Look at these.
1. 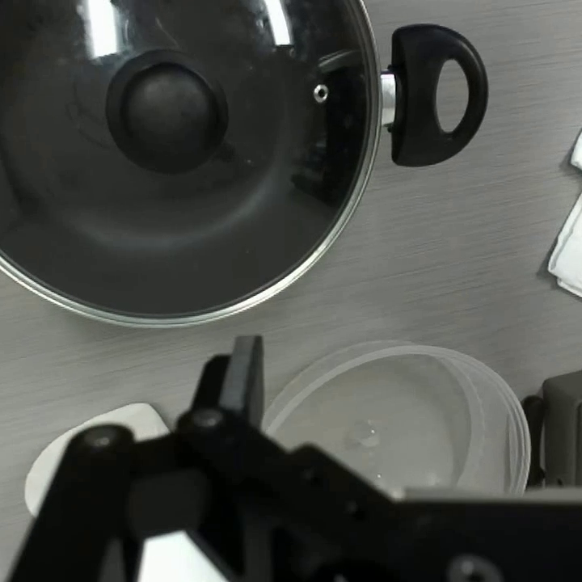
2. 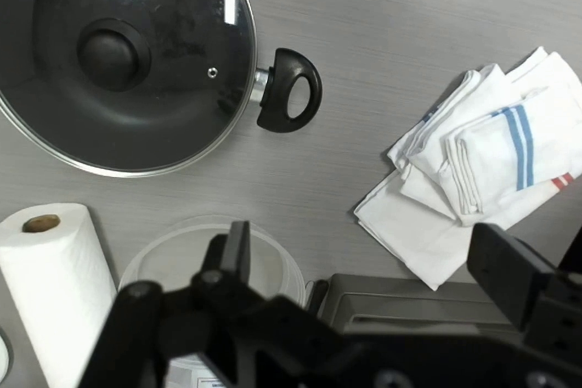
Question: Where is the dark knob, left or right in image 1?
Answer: left

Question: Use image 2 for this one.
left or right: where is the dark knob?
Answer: left

